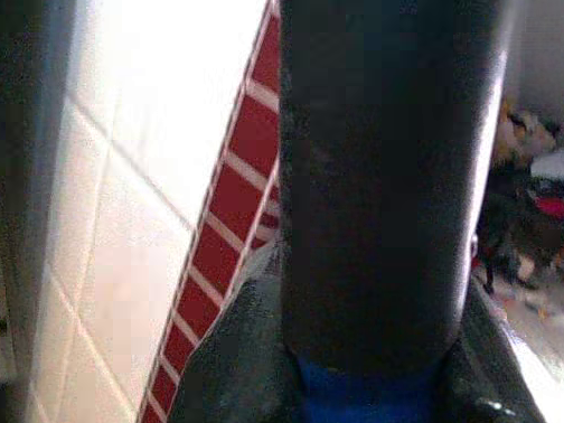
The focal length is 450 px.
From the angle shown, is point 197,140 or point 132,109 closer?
point 197,140

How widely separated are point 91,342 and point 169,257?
226mm

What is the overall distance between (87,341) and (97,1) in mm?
365

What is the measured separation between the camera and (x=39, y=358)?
68.9 centimetres

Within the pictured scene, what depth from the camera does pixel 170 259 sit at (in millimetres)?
379

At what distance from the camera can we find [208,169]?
328mm

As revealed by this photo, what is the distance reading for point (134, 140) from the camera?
16.06 inches

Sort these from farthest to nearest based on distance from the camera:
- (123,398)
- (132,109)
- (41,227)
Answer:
(41,227)
(123,398)
(132,109)

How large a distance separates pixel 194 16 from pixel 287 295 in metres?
0.31

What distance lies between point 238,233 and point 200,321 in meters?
0.08

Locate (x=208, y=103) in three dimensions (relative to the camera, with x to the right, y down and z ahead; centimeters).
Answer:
(-5.0, -7.5, 32.0)

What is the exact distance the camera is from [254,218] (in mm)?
262

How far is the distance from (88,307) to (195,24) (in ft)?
1.15

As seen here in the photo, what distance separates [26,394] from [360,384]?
854 mm

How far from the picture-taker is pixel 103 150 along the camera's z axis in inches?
18.11

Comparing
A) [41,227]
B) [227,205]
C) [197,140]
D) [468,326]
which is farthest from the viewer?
[41,227]

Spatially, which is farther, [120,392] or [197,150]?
[120,392]

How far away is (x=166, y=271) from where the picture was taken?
38.8cm

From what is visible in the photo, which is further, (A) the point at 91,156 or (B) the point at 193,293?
(A) the point at 91,156

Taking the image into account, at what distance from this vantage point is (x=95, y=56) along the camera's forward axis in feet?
1.48

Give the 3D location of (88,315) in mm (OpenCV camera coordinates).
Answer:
(-220, 119, 529)

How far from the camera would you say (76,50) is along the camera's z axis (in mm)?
485

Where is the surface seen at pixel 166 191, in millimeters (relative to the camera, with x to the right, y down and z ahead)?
(-94, -16, 376)
